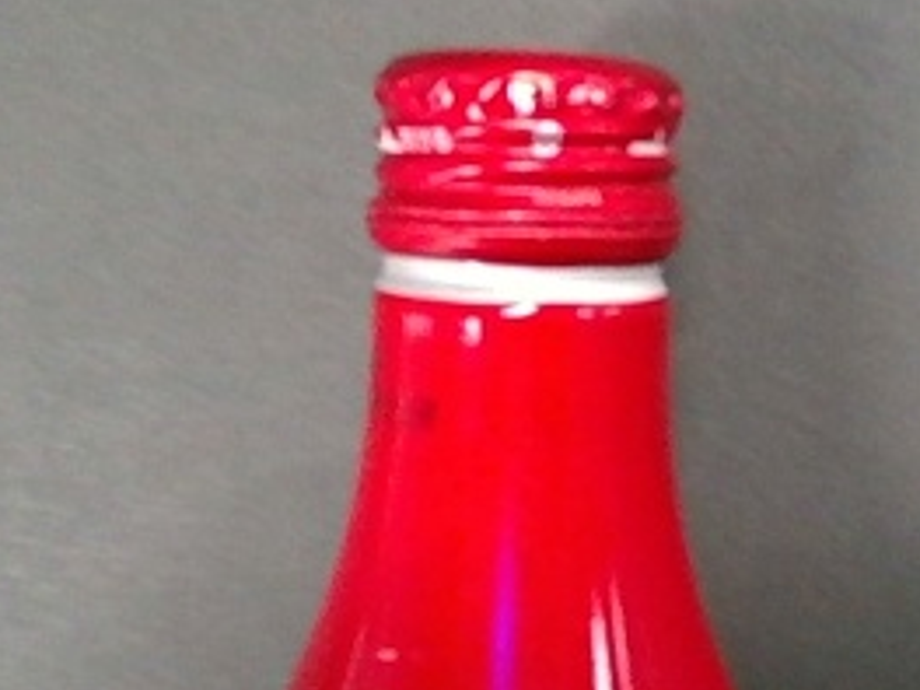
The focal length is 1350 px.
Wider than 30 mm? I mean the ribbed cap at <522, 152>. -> No
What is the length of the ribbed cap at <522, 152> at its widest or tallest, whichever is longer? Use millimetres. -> Around 24 mm
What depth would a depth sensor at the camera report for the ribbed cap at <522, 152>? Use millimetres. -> Around 107 mm
